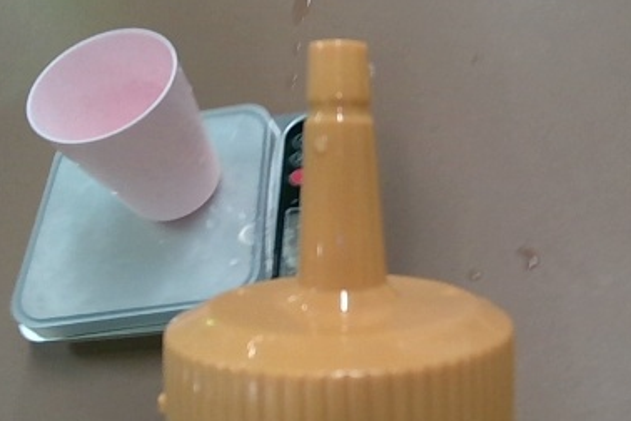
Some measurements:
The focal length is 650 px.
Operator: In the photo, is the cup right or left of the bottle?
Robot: left
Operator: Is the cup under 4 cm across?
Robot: nope
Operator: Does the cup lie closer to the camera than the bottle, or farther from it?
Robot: farther
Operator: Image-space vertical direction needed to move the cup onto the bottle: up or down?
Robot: down
